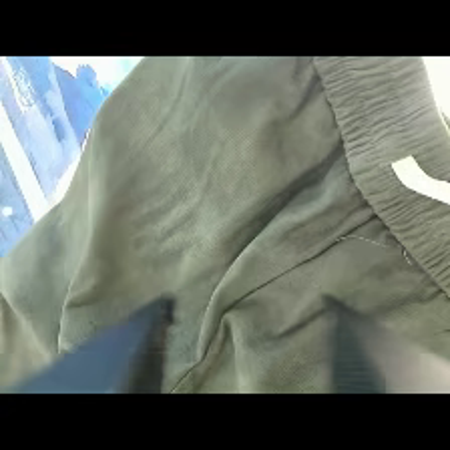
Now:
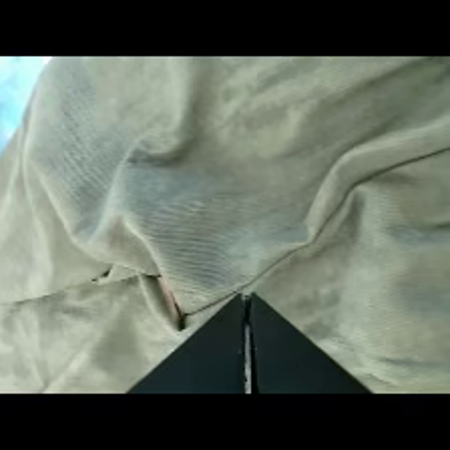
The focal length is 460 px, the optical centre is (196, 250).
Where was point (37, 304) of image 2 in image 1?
out of view
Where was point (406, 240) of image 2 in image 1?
[259, 345]
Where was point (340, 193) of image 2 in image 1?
[215, 321]
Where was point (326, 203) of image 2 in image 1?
[208, 331]
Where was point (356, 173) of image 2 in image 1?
[221, 305]
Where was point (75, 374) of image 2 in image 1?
out of view
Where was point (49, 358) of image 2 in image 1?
out of view
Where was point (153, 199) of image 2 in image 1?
hidden
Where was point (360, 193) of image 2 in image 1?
[227, 318]
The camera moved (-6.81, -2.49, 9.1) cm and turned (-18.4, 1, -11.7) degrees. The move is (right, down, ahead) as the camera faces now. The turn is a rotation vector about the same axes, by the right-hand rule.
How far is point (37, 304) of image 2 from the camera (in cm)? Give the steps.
Same point in image 1: out of view, so can't triangulate
Depth: about 51.4 cm
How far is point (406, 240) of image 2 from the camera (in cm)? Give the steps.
Same point in image 1: (259, 345)
Lens distortion: small
With the camera's turn undone = (259, 345) rotated by (18.4, -1, 11.7) degrees = (245, 206)
Disparity in x = 245 - 406 = -161 px
Pixels from centre = 245 - 196 = 49 px
Depth = (focal length * move right - pixels from centre * move ahead) / disparity = (460 * (-6.81) - 49 * 9.1) / (-161) = (-3132.6 - 445.9) / (-161) = -3578.5 / (-161) = 22.2 cm
